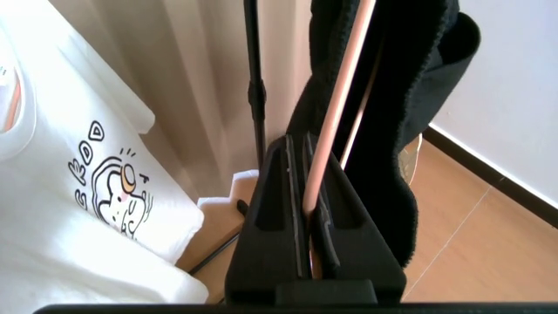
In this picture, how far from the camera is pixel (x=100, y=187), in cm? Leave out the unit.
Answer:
42.3
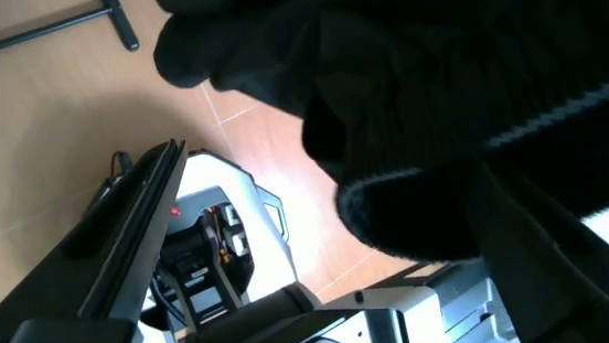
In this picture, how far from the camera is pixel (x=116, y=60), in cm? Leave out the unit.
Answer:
100.0
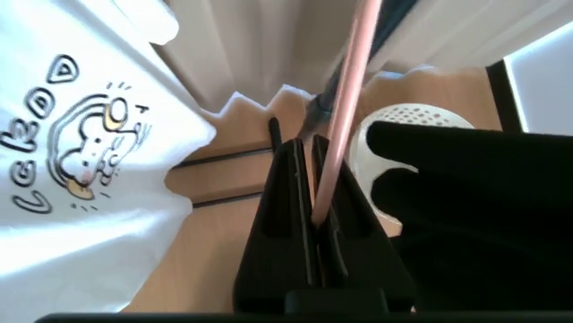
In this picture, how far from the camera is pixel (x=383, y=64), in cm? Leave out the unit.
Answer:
100.4
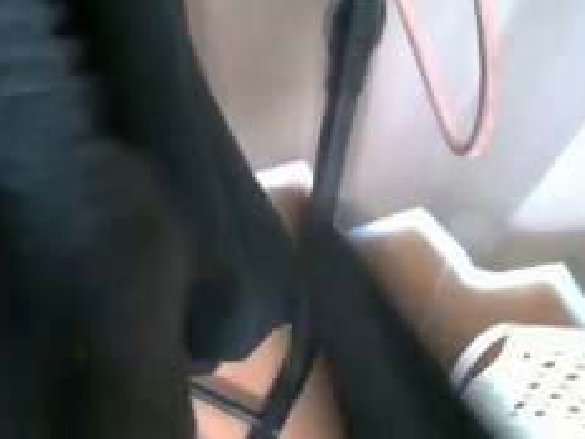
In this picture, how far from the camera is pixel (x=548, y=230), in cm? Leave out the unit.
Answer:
123.6
